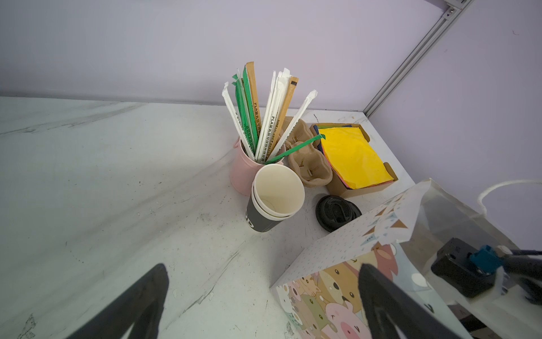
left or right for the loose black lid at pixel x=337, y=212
With the gripper as reference, the loose black lid at pixel x=337, y=212 sits to the right.
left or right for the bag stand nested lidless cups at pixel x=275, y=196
With the gripper as reference, the bag stand nested lidless cups at pixel x=275, y=196 sits to the right.
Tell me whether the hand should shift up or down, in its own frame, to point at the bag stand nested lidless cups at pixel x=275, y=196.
For pointing at the bag stand nested lidless cups at pixel x=275, y=196, the required vertical shift in gripper coordinates is down.
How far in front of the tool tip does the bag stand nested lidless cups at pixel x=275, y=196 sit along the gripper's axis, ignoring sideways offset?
For the fingertips to be even with the bag stand nested lidless cups at pixel x=275, y=196, the arm must advance 252 millimetres.
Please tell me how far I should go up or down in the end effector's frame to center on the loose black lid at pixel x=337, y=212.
For the arm to point straight at the loose black lid at pixel x=337, y=212, its up/down shift in the gripper frame is 202 millimetres down.
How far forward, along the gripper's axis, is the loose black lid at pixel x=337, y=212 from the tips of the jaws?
Moving straight along its axis, the tool tip reaches the level of the loose black lid at pixel x=337, y=212 after 290 millimetres.
